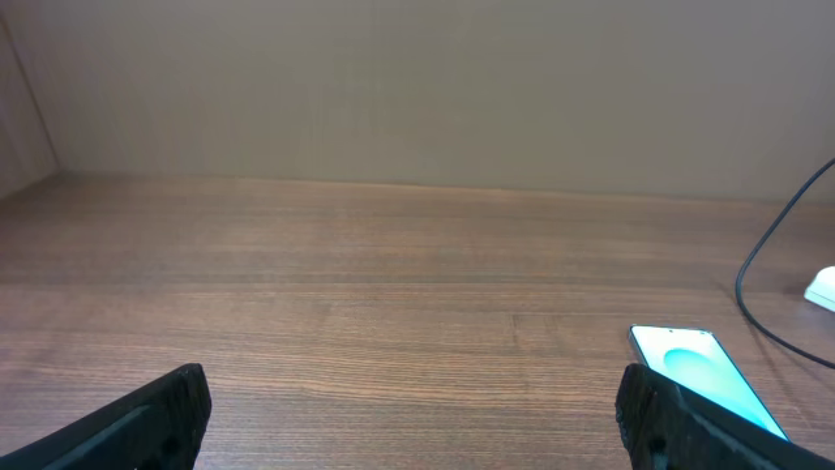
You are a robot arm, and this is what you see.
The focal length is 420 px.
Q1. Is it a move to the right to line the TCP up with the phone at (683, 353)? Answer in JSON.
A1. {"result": true}

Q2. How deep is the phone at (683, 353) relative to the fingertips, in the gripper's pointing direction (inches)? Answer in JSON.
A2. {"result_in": 7.5}

